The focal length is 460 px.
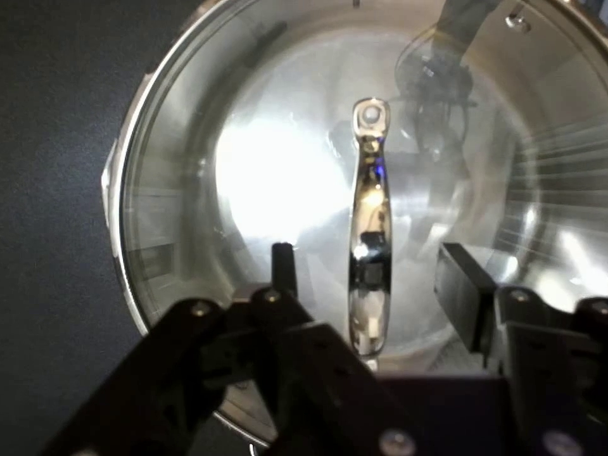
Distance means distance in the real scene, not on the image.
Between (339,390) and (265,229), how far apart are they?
235mm

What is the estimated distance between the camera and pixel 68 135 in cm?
34.6

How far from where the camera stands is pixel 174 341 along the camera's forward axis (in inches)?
4.05

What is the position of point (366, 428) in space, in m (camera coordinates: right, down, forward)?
(0.010, 0.031, 0.072)

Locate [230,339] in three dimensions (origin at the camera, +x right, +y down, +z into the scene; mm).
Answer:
(-18, 28, 114)

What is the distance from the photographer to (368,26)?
0.945ft

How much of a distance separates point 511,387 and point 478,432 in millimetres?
12

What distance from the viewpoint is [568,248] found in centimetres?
25.2

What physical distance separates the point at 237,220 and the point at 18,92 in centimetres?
20.0

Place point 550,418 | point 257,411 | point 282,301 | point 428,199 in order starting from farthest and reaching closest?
point 428,199, point 257,411, point 282,301, point 550,418

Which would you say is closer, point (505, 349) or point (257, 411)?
point (505, 349)

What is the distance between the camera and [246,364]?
11.9 centimetres

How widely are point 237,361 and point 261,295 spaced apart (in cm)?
1.8

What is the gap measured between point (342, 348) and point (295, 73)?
0.23 m

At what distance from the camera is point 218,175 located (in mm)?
307

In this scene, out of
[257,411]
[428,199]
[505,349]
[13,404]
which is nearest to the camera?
[505,349]

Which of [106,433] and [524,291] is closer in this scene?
[106,433]

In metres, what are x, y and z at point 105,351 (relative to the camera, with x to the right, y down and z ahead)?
(-0.162, 0.101, 0.373)

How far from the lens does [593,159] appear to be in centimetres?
23.5

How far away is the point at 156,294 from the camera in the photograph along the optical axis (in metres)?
0.24

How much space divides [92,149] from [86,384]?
19.4 centimetres

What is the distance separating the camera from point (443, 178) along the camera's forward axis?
28.2 centimetres
